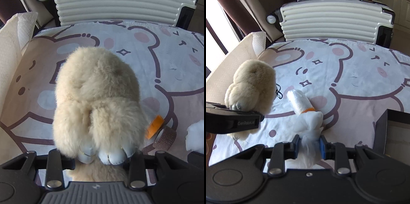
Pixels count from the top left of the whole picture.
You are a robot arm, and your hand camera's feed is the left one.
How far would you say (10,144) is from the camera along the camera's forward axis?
0.26 m

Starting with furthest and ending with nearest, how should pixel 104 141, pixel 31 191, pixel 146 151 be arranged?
pixel 146 151 → pixel 104 141 → pixel 31 191

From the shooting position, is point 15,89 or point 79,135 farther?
point 15,89

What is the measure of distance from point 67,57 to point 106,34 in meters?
0.14

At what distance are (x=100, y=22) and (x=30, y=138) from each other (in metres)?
0.40

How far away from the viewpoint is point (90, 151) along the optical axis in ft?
0.28

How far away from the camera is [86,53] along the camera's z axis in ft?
0.35

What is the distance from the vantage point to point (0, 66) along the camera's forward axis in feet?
0.86

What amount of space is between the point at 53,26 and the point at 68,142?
493 millimetres

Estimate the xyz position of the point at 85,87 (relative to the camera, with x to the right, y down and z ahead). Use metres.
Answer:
(-0.011, -0.010, 0.096)

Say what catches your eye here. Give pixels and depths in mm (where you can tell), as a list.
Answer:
- brown mesh roll (166, 138)
- cream plush toy (96, 96): 94 mm
- orange tape roll (155, 126): 220 mm

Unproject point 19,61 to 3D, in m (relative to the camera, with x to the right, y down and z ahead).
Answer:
(-0.253, -0.129, 0.372)

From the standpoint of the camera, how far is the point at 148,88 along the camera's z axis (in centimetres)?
30.0

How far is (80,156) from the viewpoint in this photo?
89 millimetres

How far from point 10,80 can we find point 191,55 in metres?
0.54

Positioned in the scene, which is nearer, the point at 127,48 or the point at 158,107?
the point at 158,107

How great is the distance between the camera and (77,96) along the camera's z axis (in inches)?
3.79

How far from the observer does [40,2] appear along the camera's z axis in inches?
13.78
